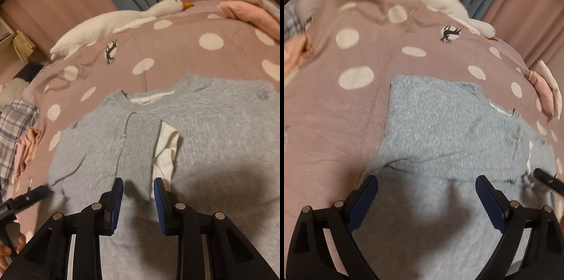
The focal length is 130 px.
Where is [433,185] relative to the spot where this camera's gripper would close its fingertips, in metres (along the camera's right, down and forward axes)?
(0.006, 0.016, 0.011)

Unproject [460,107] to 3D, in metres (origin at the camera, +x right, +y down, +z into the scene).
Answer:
(0.064, -0.058, 0.222)

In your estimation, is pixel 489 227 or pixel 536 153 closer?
pixel 489 227

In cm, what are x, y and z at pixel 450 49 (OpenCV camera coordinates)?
(8.2, -29.0, 34.3)

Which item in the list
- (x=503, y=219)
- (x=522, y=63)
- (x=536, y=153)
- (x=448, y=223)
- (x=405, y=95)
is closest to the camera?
(x=503, y=219)

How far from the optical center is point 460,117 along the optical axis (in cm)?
20.9

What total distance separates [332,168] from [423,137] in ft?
0.384

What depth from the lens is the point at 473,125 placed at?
0.205 m

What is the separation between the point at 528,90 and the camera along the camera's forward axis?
408mm

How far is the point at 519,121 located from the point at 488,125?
17.3cm

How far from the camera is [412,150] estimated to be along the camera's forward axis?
0.503ft

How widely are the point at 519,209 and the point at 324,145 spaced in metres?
0.199

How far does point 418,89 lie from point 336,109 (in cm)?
12.8

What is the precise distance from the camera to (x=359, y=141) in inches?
5.77

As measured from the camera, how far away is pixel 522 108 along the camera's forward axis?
35.7 centimetres

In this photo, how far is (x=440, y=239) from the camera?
10.9 centimetres

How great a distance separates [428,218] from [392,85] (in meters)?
0.187

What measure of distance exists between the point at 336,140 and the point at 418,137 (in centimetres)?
10.5

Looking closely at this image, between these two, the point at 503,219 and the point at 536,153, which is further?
the point at 536,153

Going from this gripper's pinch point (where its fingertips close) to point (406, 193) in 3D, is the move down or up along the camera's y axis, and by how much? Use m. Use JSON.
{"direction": "down", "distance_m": 0.021}

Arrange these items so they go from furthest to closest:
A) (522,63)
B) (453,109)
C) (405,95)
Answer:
(522,63)
(453,109)
(405,95)

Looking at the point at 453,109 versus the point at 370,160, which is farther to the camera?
the point at 453,109

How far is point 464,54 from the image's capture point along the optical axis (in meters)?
0.350

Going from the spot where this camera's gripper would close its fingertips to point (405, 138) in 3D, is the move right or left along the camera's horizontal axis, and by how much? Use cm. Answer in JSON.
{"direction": "left", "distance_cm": 2.6}

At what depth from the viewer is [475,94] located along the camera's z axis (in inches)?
10.28

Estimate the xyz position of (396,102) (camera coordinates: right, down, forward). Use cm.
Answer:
(-3.9, -5.3, 17.6)

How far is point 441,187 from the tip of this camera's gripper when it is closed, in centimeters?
2.7
